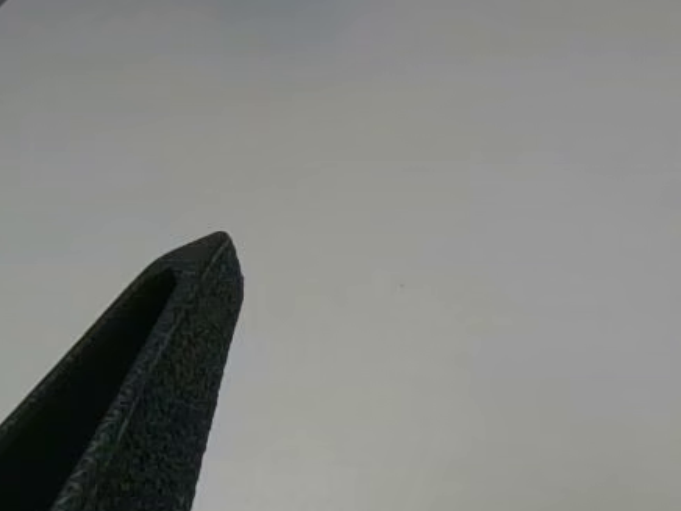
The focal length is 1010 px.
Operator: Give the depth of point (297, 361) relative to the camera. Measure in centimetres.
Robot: 30.6 cm, roughly.
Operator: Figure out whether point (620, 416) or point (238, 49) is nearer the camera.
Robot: Point (620, 416), it seems.
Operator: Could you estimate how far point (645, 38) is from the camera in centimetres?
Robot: Maybe 43.4 cm.
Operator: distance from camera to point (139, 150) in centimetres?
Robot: Looks like 41.1 cm.
